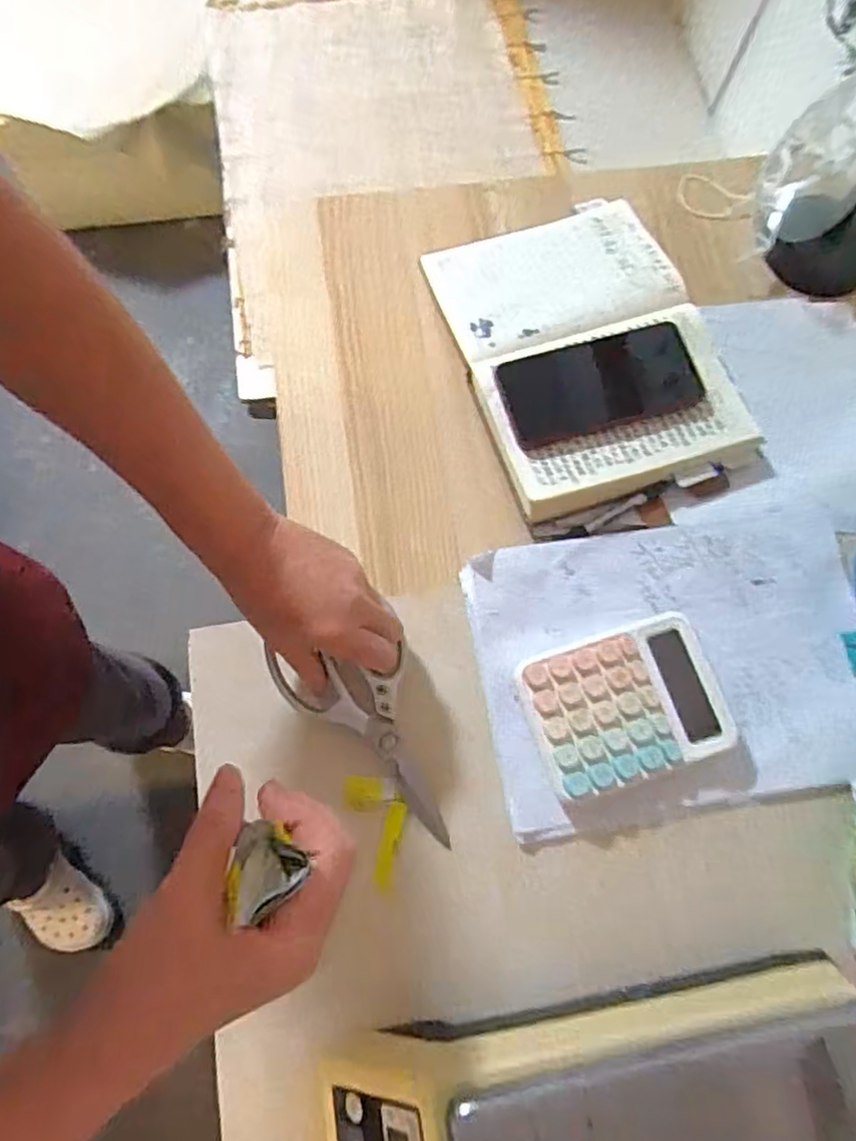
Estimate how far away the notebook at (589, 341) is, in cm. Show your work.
Opposite edges: (569, 214), (686, 488)
Actual size ≈ 25.9 cm
Apparent size = sqrt((686 - 569)^2 + (488 - 214)^2) = 298 px
Focal length ≈ 650 px
Depth = focal length * actual size / apparent size = 650 * 25.9 / 298 = 56.5 cm
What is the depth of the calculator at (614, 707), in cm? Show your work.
Opposite edges: (538, 742), (714, 675)
Actual size ≈ 13.8 cm
Apparent size = sqrt((714 - 538)^2 + (742 - 675)^2) = 188 px
Depth = focal length * actual size / apparent size = 650 * 13.8 / 188 = 47.7 cm
